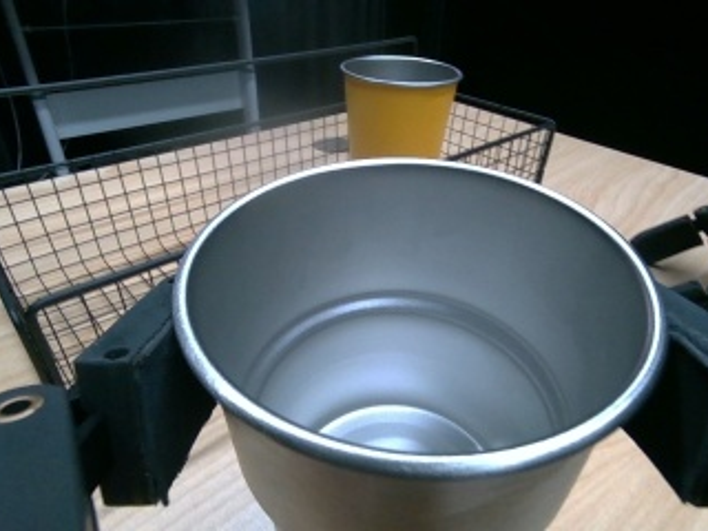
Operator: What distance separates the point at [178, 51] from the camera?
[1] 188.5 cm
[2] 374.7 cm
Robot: 1
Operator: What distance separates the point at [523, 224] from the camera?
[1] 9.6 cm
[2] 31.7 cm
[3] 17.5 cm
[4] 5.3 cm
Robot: 1
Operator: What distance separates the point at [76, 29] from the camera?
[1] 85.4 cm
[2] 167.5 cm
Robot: 2
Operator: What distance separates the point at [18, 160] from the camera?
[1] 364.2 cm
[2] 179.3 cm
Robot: 2
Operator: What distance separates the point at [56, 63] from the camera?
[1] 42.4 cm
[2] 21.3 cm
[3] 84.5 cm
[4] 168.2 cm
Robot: 4
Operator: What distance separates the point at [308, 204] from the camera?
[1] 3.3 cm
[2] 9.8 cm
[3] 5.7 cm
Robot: 2
